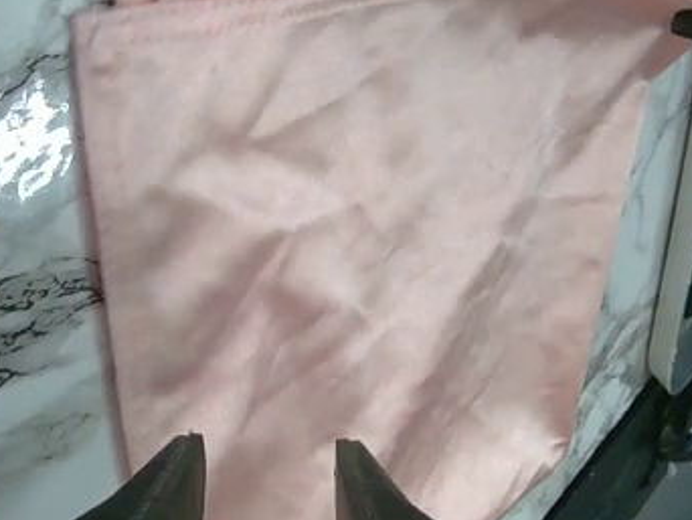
Prompt: Please report the distance between the lens and pixel <369, 417>. I need it in cm. Digits only.
Response: 26.9

Prompt: Please report the distance between the lens and pixel <440, 421>. I need it in cm. Digits only.
Response: 31.2

Prompt: Please report the distance between the lens and pixel <450, 486>. I need it in cm. Digits only.
Response: 33.7

Prompt: Please report the distance between the lens and pixel <284, 456>. I need it in cm. Digits only.
Response: 23.7

Prompt: Please report the distance between the lens and pixel <389, 146>. I need it in cm. Digits only.
Response: 23.6

Prompt: Please report the distance between the lens and pixel <90, 96>. I need it in cm. Digits only.
Response: 15.7

Prompt: depth of pixel <150, 144>
I need it in cm. Digits only.
Response: 17.0

Prompt: Please determine how far apart pixel <440, 421> and pixel <284, 456> are. I need it in cm. Digits only.
Response: 9.3

